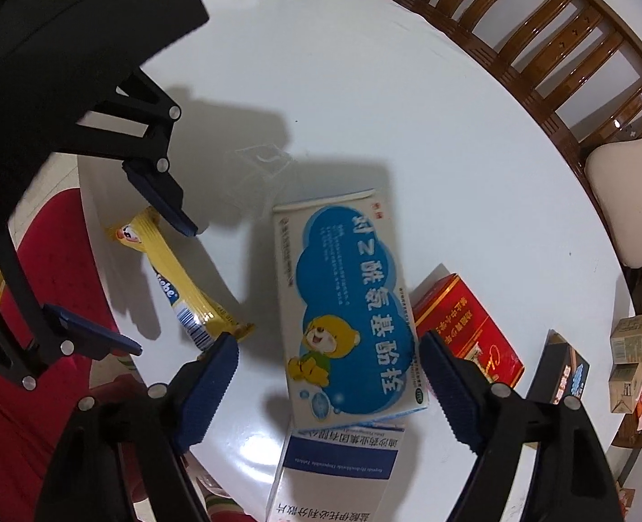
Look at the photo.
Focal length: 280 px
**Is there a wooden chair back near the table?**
Yes, there is.

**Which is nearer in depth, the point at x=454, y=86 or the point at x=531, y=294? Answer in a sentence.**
Comparing the point at x=454, y=86 and the point at x=531, y=294, the smaller distance from the camera belongs to the point at x=531, y=294.

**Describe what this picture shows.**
Black gripper jaws reach over a white round table holding several packaged boxes and a yellow wrapper, with chairs around it.

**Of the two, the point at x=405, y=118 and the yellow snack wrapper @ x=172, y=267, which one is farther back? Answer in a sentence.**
Comparing the yellow snack wrapper @ x=172, y=267 and the point at x=405, y=118, the more distant object is the point at x=405, y=118.

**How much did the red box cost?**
The photo doesn't show its price, so I can't tell.

